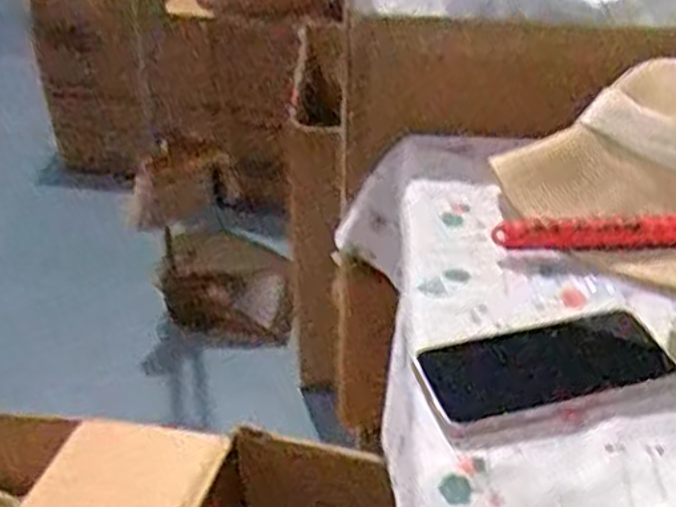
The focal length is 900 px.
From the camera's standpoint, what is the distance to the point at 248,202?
1.98 metres

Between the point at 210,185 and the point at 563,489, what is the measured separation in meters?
1.52

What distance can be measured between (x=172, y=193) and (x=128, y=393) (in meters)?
0.41

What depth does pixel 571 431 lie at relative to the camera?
1.689 ft

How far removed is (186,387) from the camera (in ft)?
5.92

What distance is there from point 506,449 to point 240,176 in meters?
1.49

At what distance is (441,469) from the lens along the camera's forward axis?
19.53 inches

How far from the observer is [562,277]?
2.118ft

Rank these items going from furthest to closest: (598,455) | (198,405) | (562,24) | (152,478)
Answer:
1. (198,405)
2. (152,478)
3. (562,24)
4. (598,455)

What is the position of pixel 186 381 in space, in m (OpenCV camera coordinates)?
(-0.297, 0.253, 1.801)

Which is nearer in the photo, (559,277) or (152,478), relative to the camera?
(559,277)

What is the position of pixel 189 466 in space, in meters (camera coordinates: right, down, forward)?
(-0.147, 0.211, 0.899)

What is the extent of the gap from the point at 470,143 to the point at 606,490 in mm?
428

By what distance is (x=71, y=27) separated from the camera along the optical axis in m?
2.24

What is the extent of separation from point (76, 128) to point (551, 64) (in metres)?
1.95

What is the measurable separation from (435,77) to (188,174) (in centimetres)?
115.5

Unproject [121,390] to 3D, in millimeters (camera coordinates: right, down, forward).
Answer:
(-435, 278, 1854)

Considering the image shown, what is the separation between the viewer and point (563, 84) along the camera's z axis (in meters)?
0.85

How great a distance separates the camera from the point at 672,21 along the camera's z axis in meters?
0.81

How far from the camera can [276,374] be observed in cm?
175.9

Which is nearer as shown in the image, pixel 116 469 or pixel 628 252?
pixel 628 252

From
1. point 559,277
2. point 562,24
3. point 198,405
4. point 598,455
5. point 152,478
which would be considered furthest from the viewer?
point 198,405

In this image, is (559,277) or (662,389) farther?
(559,277)
